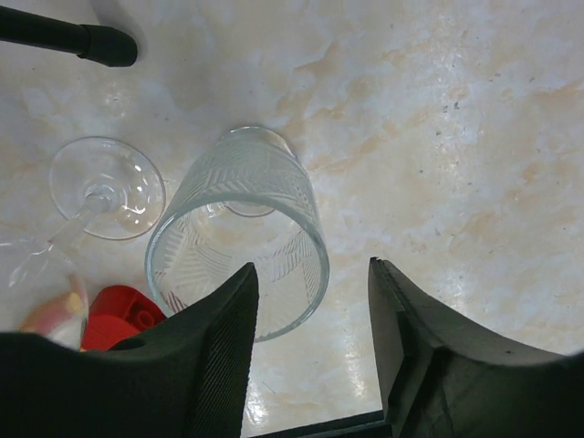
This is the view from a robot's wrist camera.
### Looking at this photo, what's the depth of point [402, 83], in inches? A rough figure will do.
Around 9 inches.

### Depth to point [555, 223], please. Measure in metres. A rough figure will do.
Around 0.27 metres.

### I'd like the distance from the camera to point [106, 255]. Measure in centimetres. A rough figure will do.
Around 27 centimetres.

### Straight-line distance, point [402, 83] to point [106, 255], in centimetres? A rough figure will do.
Around 22 centimetres.

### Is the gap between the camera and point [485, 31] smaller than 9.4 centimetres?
No.

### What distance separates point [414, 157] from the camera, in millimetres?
Around 246 millimetres.

